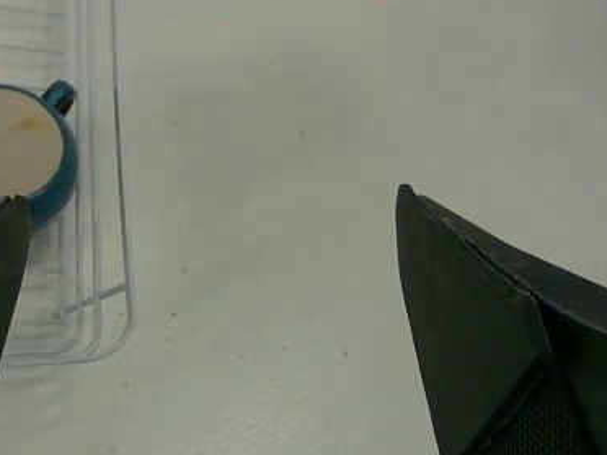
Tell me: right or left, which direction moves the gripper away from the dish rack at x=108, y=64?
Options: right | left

right

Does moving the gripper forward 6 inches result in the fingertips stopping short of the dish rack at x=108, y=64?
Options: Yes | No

Yes

